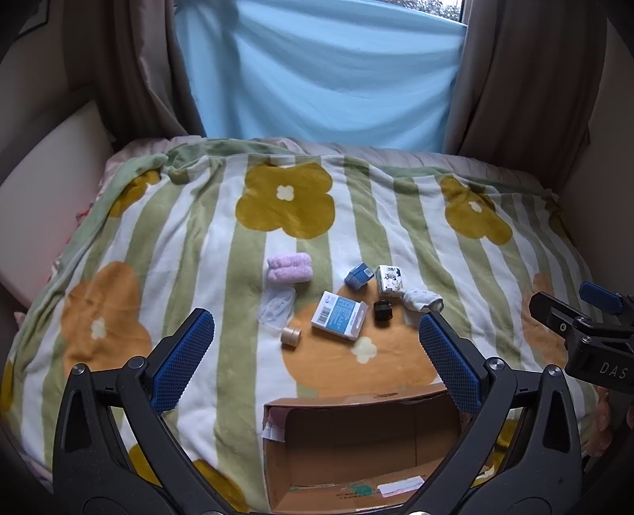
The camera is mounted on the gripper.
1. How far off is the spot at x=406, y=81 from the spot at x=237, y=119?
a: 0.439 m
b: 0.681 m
b
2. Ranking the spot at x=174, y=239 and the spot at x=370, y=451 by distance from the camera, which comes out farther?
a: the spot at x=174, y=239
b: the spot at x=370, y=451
a
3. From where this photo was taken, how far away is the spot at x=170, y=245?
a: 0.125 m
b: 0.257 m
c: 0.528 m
c
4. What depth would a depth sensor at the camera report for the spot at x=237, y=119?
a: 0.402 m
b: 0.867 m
b
